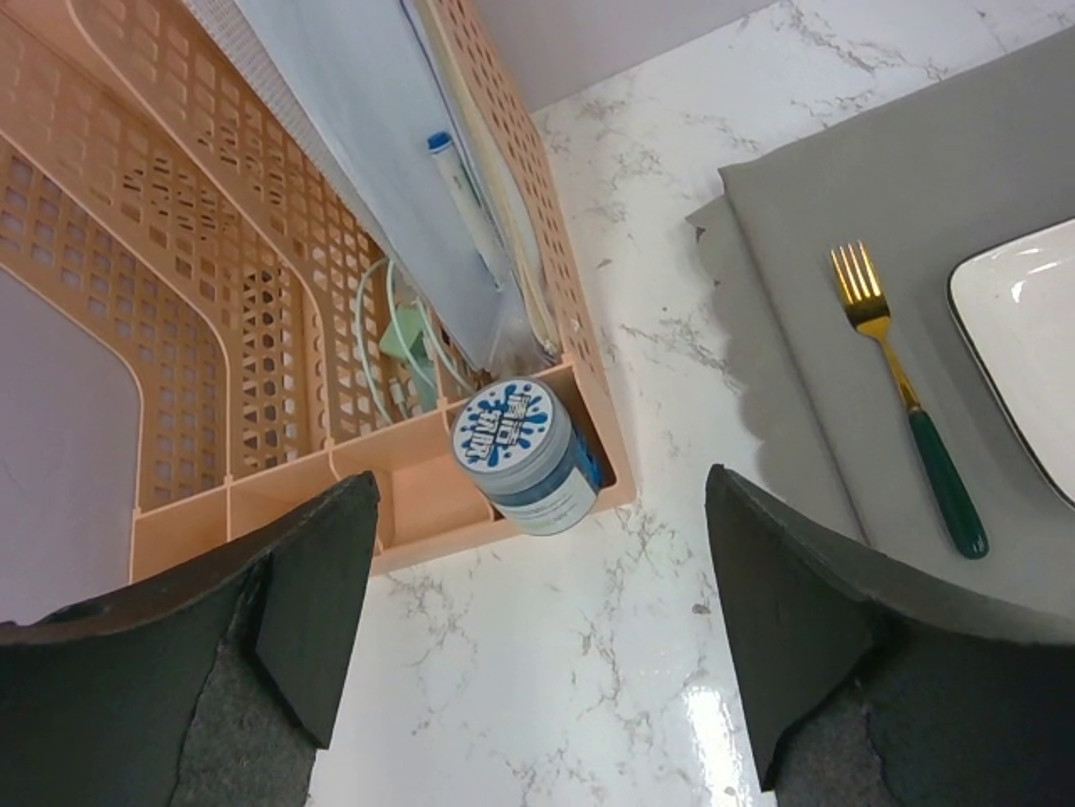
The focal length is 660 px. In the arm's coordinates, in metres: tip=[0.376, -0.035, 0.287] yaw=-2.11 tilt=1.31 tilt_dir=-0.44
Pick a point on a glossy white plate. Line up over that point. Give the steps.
Glossy white plate: at (1013, 293)
Going straight down, the gripper lands at: (714, 610)
Error right in the picture ≈ 0.182 m
Error up in the picture ≈ 0.154 m
Picture right, in the arm's axes = (cos(yaw), sin(yaw)) = (cos(-2.11), sin(-2.11)) = (-0.513, -0.858)
Picture up, in the arm's axes = (-sin(yaw), cos(yaw)) = (0.858, -0.513)
Move = error right × picture right + error up × picture up = 0.182 × (-0.513, -0.858) + 0.154 × (0.858, -0.513) = (0.039, -0.235) m
Target = tip + move = (0.376, -0.035) + (0.039, -0.235) = (0.415, -0.270) m
Distance to move = √(0.039² + (-0.235)²) = 0.238 m
Already lined up (within 0.02 m)? 0.238 ≥ 0.02, so no
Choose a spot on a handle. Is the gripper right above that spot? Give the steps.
Handle: at (953, 500)
Going straight down, the gripper lands at: (714, 610)
Error right in the picture ≈ 0.131 m
Error up in the picture ≈ 0.048 m
Picture right, in the arm's axes = (cos(yaw), sin(yaw)) = (cos(-2.11), sin(-2.11)) = (-0.513, -0.858)
Picture up, in the arm's axes = (-sin(yaw), cos(yaw)) = (0.858, -0.513)
Move = error right × picture right + error up × picture up = 0.131 × (-0.513, -0.858) + 0.048 × (0.858, -0.513) = (-0.026, -0.137) m
Target = tip + move = (0.376, -0.035) + (-0.026, -0.137) = (0.350, -0.172) m
Distance to move = √((-0.026)² + (-0.137)²) = 0.139 m
Lined up (within 0.02 m)? 0.139 ≥ 0.02, so no
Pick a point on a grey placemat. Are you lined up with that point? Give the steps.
Grey placemat: at (943, 175)
Going straight down, the gripper lands at: (714, 610)
Error right in the picture ≈ 0.170 m
Error up in the picture ≈ 0.251 m
Picture right, in the arm's axes = (cos(yaw), sin(yaw)) = (cos(-2.11), sin(-2.11)) = (-0.513, -0.858)
Picture up, in the arm's axes = (-sin(yaw), cos(yaw)) = (0.858, -0.513)
Move = error right × picture right + error up × picture up = 0.170 × (-0.513, -0.858) + 0.251 × (0.858, -0.513) = (0.128, -0.275) m
Target = tip + move = (0.376, -0.035) + (0.128, -0.275) = (0.504, -0.310) m
Distance to move = √(0.128² + (-0.275)²) = 0.303 m
Lined up (within 0.02 m)? 0.303 ≥ 0.02, so no
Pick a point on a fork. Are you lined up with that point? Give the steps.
Fork: at (864, 301)
Going straight down, the gripper lands at: (714, 610)
Error right in the picture ≈ 0.110 m
Error up in the picture ≈ 0.172 m
Picture right, in the arm's axes = (cos(yaw), sin(yaw)) = (cos(-2.11), sin(-2.11)) = (-0.513, -0.858)
Picture up, in the arm's axes = (-sin(yaw), cos(yaw)) = (0.858, -0.513)
Move = error right × picture right + error up × picture up = 0.110 × (-0.513, -0.858) + 0.172 × (0.858, -0.513) = (0.091, -0.183) m
Target = tip + move = (0.376, -0.035) + (0.091, -0.183) = (0.467, -0.218) m
Distance to move = √(0.091² + (-0.183)²) = 0.204 m
Lined up (within 0.02 m)? 0.204 ≥ 0.02, so no
